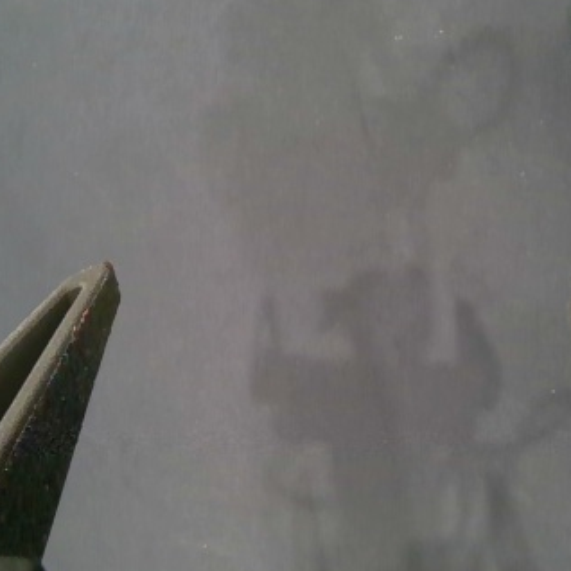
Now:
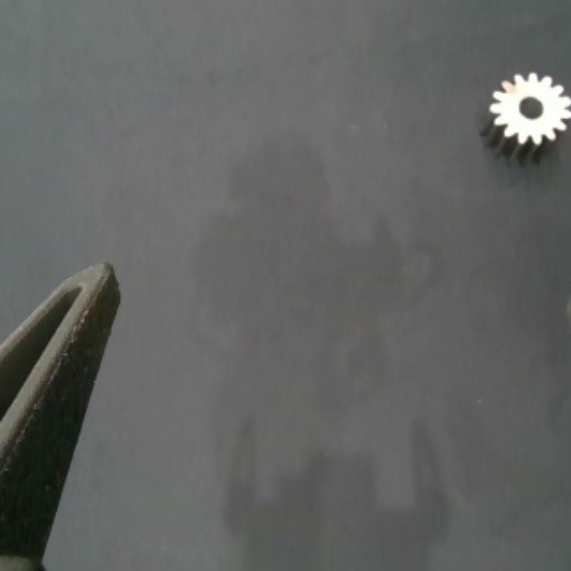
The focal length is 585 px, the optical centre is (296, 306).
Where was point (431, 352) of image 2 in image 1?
[496, 335]
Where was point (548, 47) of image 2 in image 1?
out of view
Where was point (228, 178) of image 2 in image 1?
[239, 119]
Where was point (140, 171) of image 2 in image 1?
[129, 115]
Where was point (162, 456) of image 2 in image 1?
[191, 454]
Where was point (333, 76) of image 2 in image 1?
out of view
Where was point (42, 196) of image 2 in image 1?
[16, 155]
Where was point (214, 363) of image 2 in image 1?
[239, 352]
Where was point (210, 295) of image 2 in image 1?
[229, 271]
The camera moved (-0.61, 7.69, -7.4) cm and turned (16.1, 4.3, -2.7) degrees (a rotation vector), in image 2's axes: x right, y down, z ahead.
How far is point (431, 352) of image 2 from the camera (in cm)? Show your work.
In image 1: (496, 335)
Lens distortion: small
Corrected for the turn = (496, 335) rotated by (-16.1, -4.3, 2.7) degrees = (452, 513)
Parallax in y = 513 − 352 = 161 px
Pixels from centre = 513 − 306 = 207 px
Depth = (focal length × move down − pixels from centre × move ahead) ÷ parallax = (585 × 7.69 − 207 × (-7.4)) ÷ 161 = (4498.65 − (-1531.8)) ÷ 161 = 6030.45 ÷ 161 = 37.5 cm
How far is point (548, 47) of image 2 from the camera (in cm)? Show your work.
In image 1: out of view, so can't triangulate
Depth by eye ≈ 41.4 cm
